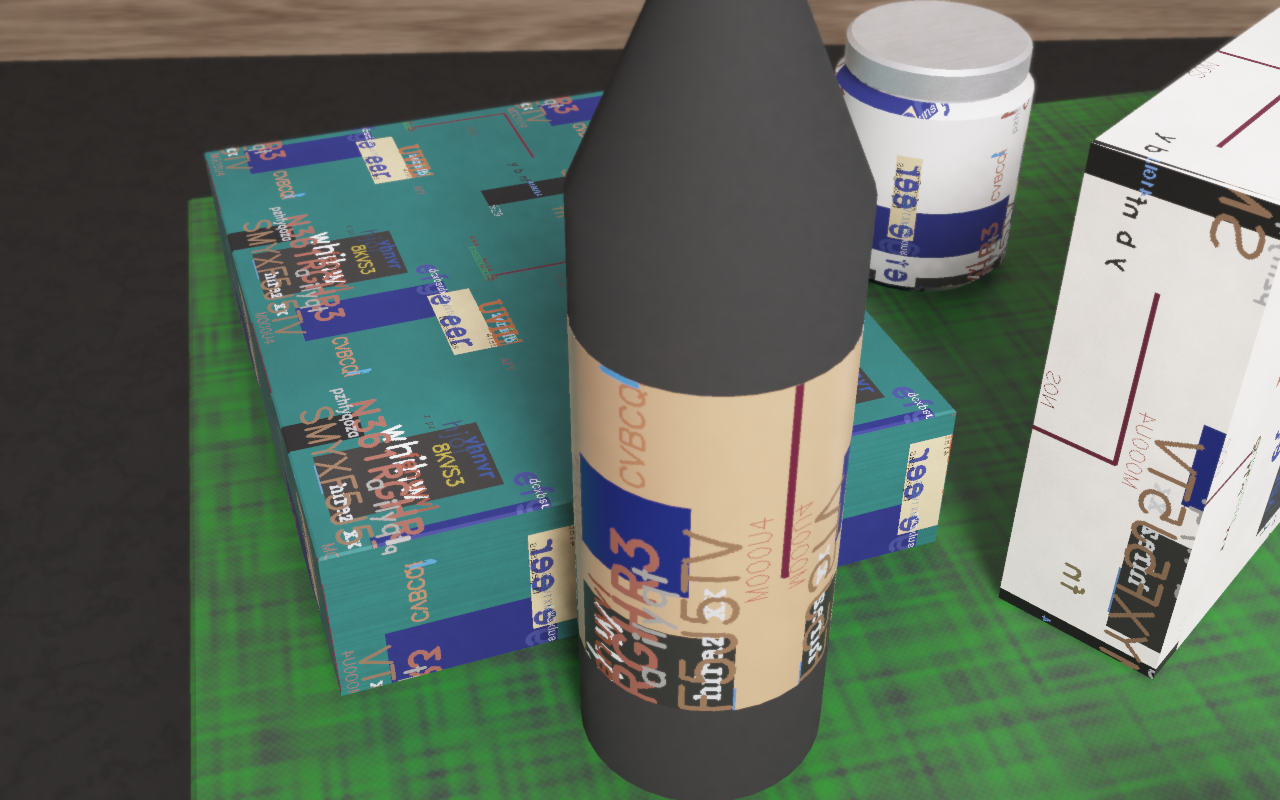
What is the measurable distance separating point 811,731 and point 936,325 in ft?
0.816

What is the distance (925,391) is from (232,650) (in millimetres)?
248

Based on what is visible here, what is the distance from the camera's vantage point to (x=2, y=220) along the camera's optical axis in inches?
93.62

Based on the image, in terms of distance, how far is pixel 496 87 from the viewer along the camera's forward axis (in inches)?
109.61

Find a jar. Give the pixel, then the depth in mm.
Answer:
(938, 136), 613 mm

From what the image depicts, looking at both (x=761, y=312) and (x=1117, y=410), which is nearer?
(x=761, y=312)

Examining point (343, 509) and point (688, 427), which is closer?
point (688, 427)

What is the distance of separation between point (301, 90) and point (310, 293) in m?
2.342

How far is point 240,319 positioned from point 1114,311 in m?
0.380

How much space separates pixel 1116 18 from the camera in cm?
294.6

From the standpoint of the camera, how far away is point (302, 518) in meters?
0.472

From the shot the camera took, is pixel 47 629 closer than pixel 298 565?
No

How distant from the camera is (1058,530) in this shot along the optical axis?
47.5cm

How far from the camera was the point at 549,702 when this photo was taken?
0.470m

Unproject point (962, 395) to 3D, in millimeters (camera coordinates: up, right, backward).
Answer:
(2, 132, -602)

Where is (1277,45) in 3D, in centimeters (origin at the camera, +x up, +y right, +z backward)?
(10.9, 19.7, -45.5)

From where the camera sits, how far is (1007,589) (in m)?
0.502

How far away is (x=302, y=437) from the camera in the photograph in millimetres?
482
